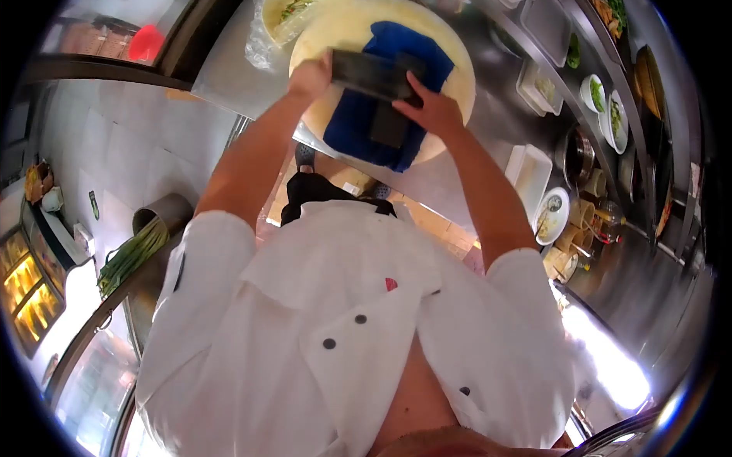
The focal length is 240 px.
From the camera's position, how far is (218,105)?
491 millimetres

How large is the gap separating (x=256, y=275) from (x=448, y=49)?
0.655 metres

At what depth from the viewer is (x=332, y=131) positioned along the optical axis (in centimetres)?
53.9

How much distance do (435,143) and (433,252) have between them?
31.7 cm

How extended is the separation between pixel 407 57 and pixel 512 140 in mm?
555

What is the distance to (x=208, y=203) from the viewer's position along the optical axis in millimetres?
254

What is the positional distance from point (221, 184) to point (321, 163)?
1.124m

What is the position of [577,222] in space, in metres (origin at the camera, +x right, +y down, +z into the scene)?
(0.963, -0.010, 0.759)

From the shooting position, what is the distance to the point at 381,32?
0.415 metres

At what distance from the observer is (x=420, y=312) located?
0.232m

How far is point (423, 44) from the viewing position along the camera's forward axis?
1.434ft

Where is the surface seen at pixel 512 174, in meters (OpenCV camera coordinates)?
(0.460, -0.162, 0.629)

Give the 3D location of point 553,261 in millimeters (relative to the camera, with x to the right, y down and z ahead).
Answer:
(850, 160, 819)

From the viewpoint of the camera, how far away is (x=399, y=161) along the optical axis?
0.547 metres

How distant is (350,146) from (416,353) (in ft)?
1.577

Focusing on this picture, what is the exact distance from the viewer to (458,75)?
0.487 metres

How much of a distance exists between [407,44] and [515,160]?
47.2 centimetres

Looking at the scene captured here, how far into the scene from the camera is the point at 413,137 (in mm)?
525
